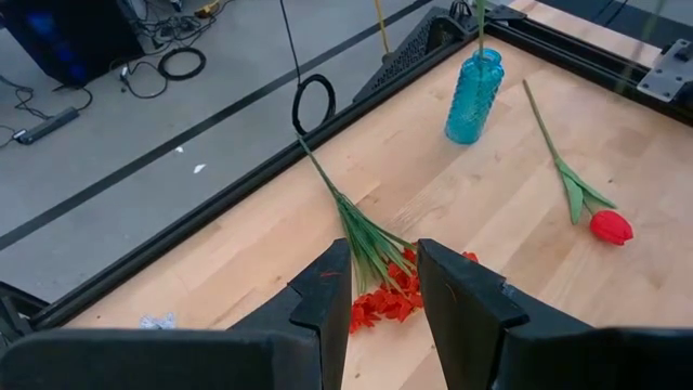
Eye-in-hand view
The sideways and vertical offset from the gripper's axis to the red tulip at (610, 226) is 305 mm to the right and 121 mm down.
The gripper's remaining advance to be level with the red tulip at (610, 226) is 289 mm.
